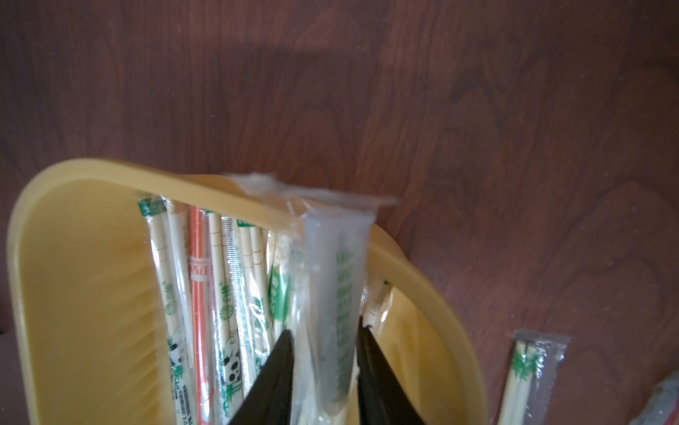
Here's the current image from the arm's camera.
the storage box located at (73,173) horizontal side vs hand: Left.
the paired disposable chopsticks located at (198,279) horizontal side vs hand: Left.
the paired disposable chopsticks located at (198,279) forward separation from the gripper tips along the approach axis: 3 centimetres.
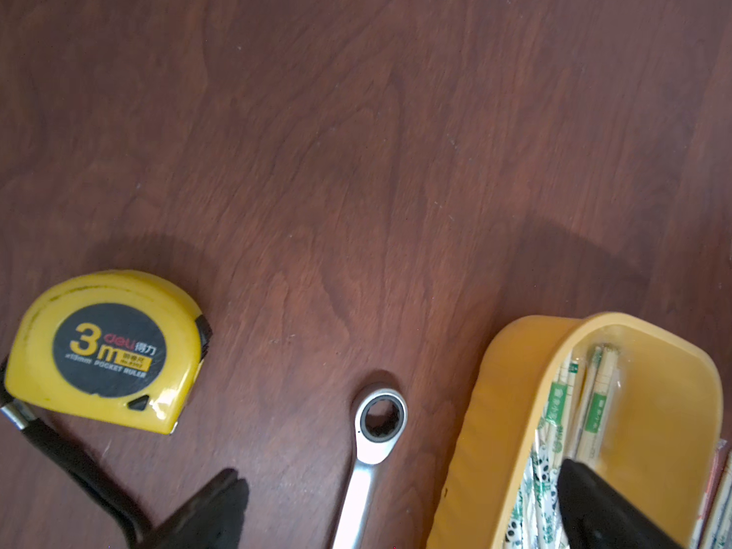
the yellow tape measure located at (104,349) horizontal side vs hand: Left.
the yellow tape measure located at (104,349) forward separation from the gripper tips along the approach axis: 4 centimetres.
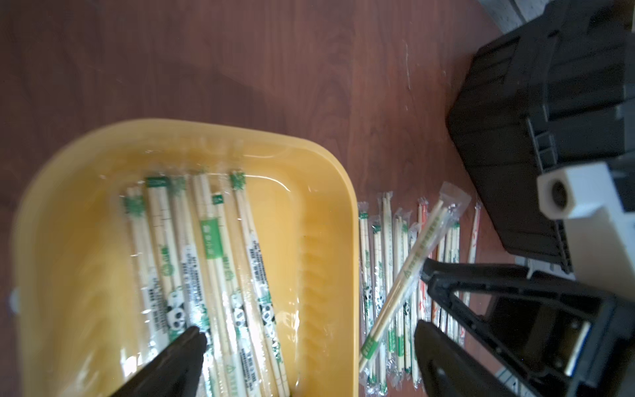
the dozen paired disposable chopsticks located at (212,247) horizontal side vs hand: Left.
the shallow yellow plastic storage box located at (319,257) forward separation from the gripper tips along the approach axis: 9 centimetres.
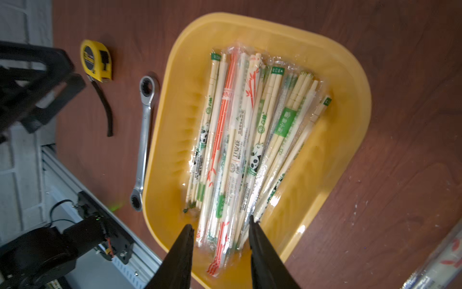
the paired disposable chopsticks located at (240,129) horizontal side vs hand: Right.
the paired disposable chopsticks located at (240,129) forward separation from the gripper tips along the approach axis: 10 centimetres.
